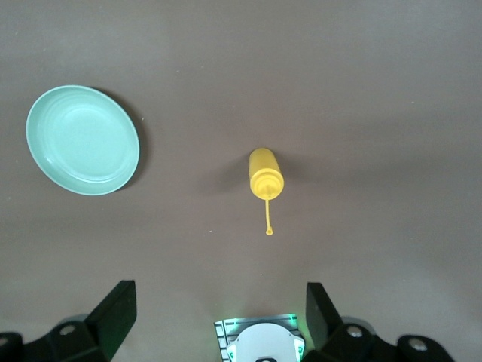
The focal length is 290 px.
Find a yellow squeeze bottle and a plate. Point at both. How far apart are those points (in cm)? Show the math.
Yellow squeeze bottle: at (266, 182), depth: about 40.7 cm
Plate: at (83, 139), depth: about 53.3 cm
Gap across the image: about 33.7 cm
Depth gap = 53.3 - 40.7 = 12.6 cm
Straight-line distance = sqrt(gap across the image^2 + depth gap^2) = sqrt(33.7^2 + 12.6^2) = 36.0 cm
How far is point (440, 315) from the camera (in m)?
0.677
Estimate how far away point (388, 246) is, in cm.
61.1
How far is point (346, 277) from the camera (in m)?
0.641
